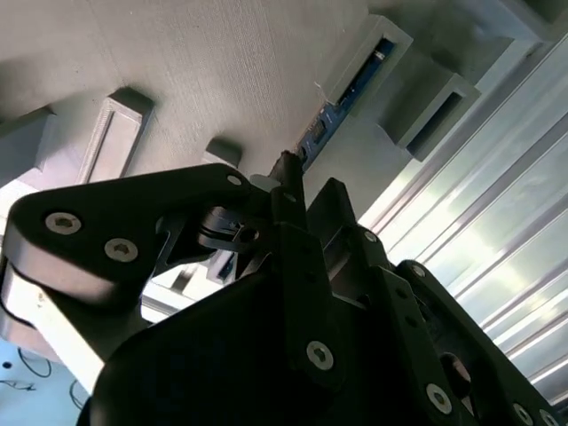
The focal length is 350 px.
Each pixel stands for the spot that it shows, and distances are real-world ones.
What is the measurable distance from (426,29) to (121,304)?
0.497ft

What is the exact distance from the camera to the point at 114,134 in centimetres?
15.9

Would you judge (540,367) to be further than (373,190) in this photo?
Yes

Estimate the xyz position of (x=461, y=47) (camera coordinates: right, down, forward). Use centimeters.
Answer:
(7.6, -6.9, 14.8)

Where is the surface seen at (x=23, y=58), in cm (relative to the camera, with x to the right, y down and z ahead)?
(-11.3, -6.6, 15.1)

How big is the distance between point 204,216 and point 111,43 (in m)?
0.097

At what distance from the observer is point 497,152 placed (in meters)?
0.178

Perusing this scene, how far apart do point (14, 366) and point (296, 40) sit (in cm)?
180.2

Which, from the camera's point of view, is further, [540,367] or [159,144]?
[540,367]

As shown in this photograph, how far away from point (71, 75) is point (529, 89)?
8.23 inches

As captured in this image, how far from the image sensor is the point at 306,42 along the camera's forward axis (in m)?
0.148

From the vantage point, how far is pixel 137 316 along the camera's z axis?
0.073 metres

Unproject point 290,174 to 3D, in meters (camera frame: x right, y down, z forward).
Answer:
(0.003, -0.014, 0.135)

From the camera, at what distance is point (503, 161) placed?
180 millimetres

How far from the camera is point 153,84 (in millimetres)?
157

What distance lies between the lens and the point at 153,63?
152 millimetres

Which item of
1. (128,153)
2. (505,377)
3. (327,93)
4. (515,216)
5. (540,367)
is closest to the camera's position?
(505,377)

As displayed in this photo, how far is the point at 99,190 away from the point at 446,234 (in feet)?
0.606

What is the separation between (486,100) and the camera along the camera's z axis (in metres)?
0.164

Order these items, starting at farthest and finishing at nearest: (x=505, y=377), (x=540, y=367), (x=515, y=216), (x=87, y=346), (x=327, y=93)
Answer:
1. (x=540, y=367)
2. (x=515, y=216)
3. (x=327, y=93)
4. (x=505, y=377)
5. (x=87, y=346)

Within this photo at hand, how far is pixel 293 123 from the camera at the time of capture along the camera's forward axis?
0.166 meters

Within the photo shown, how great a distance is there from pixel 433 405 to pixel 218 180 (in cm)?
8.0

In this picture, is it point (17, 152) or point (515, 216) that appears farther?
point (515, 216)
